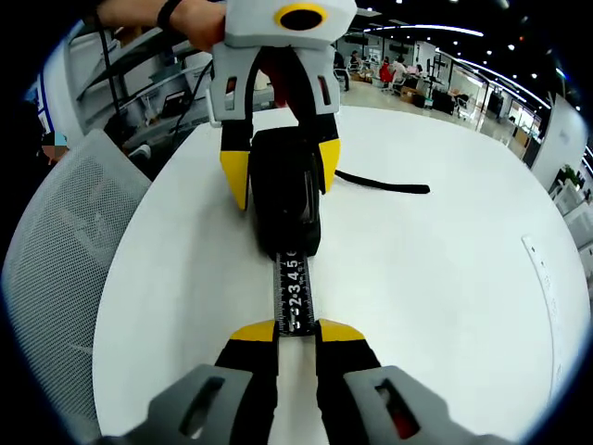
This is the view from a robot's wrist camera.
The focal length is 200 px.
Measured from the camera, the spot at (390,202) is 19.9 centimeters away.
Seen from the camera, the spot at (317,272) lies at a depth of 15.3 centimeters.
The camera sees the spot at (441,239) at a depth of 16.4 centimeters.
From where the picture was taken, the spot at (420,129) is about 35.1 centimeters away.
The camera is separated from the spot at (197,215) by 20.1 centimeters.
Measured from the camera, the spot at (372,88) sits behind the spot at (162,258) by 364.0 centimeters.
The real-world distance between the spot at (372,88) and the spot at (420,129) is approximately 506.0 centimeters.
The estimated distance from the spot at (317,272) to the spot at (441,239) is 13.5 centimeters.
